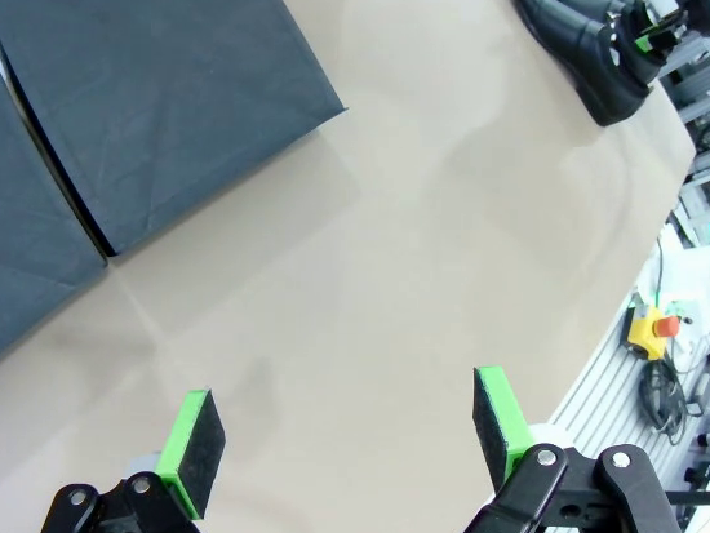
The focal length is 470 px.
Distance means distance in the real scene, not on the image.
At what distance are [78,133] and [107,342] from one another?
0.515 ft

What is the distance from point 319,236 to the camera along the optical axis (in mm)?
405

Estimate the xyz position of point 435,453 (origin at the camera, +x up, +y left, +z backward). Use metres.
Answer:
(-0.176, -0.077, -0.413)

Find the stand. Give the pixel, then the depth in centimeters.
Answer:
[156,69], 28.9 centimeters

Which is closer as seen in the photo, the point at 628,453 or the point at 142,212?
the point at 628,453

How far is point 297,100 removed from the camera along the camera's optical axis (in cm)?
34.5

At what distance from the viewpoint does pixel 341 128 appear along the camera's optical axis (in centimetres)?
43.5

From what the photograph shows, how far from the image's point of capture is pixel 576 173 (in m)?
0.57

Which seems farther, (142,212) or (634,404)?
(634,404)

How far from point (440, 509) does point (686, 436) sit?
79.9 centimetres

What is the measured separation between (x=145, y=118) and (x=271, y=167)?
134 millimetres

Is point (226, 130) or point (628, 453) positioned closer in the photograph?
point (628, 453)

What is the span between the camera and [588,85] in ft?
1.94

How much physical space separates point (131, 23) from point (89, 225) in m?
0.15

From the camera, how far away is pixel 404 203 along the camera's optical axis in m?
0.45

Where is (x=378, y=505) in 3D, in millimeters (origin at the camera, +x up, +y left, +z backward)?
(-214, -23, -382)

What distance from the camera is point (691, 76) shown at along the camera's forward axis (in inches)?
79.22

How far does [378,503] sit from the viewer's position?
382 millimetres
